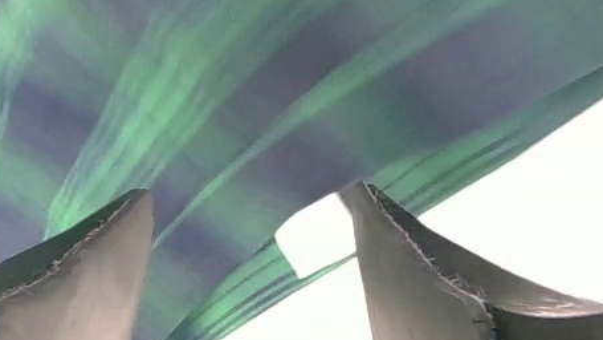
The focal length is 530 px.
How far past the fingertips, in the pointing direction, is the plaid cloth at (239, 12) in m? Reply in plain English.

The fingertips would draw even with the plaid cloth after a forward move of 0.090 meters.

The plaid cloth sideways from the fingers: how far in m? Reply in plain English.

Centering the tool tip on the plaid cloth calls for a sideways translation of 0.007 meters to the left.

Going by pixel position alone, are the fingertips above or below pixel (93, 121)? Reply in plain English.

The fingertips appear below pixel (93, 121) in the picture.

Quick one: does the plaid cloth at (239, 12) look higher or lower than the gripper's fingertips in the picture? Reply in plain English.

In the picture, the plaid cloth at (239, 12) appears higher than the gripper's fingertips.

